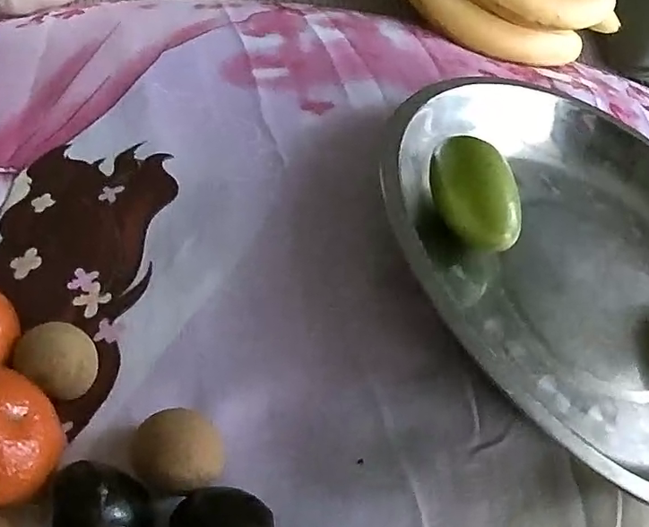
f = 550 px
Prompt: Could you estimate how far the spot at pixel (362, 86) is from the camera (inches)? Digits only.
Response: 11.5

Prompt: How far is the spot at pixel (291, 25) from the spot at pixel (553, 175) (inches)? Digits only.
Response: 7.0

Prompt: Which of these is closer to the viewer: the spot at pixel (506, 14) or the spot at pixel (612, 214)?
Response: spot at pixel (612, 214)

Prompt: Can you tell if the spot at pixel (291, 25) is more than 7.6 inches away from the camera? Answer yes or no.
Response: Yes

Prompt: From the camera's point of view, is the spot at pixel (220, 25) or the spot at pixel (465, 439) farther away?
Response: spot at pixel (220, 25)

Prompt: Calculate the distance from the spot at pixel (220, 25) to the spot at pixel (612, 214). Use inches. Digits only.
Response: 9.9

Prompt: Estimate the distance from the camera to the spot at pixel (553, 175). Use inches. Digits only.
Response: 11.5

